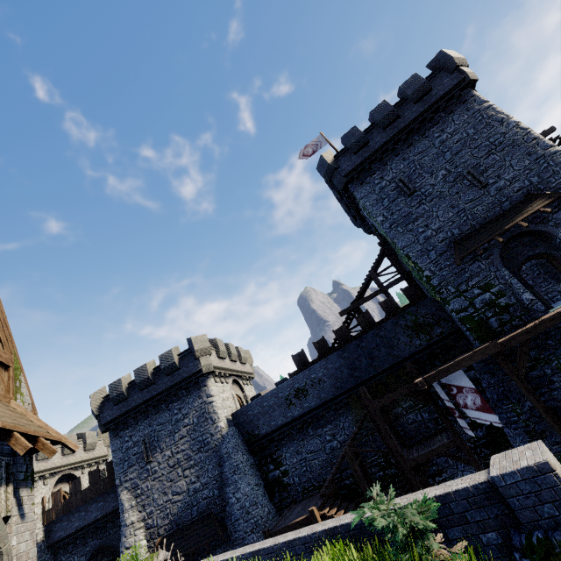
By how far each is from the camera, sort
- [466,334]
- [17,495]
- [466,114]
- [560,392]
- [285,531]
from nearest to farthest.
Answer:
[17,495] < [560,392] < [285,531] < [466,334] < [466,114]

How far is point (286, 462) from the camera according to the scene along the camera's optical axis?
20469 mm

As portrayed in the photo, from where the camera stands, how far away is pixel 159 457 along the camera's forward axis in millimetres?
21484

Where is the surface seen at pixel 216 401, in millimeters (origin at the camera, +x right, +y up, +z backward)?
(-5042, -9502, -21953)

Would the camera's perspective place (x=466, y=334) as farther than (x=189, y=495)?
No

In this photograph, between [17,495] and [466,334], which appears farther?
[466,334]

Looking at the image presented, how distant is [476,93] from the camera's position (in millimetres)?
18500

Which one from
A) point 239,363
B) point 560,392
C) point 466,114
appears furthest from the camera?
point 239,363

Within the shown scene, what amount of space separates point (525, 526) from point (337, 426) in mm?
15996

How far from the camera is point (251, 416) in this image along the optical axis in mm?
21969

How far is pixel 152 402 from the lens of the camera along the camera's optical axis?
22.8 metres

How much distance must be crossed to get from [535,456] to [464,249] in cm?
1378

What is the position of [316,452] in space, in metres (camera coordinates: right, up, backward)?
(2.51, -12.17, -19.81)

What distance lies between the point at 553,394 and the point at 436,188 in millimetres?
12738

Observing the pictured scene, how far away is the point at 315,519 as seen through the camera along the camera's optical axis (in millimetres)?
13984

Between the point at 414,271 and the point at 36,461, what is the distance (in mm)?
37095

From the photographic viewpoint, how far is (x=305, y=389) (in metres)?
20.8

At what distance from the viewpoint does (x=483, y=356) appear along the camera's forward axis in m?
12.8

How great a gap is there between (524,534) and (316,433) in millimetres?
16715

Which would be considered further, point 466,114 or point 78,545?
point 78,545

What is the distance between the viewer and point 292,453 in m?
20.5

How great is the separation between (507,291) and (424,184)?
8.29 metres

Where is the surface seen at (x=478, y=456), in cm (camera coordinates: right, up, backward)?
(1143, -1016, -1622)
